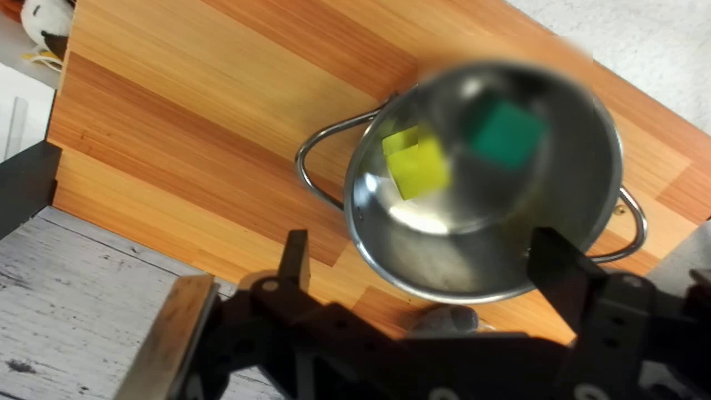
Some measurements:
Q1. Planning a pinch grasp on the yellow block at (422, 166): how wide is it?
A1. 3.1 centimetres

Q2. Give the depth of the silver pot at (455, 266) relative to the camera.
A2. 22.8 centimetres

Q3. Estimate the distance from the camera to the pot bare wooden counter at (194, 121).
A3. 25.1 centimetres

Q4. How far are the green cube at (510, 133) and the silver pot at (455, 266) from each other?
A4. 8.0 centimetres

